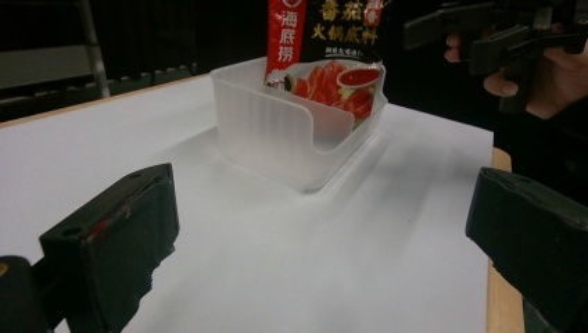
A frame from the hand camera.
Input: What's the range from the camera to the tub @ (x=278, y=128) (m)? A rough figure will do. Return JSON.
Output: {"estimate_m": 0.28}
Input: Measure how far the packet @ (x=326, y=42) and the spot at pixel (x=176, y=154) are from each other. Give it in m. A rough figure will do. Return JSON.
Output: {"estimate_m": 0.22}
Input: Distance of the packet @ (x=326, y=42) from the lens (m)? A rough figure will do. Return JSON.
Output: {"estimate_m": 0.36}
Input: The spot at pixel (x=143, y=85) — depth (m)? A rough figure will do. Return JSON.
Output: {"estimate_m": 2.28}
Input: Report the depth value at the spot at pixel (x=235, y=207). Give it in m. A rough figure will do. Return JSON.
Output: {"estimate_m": 0.28}
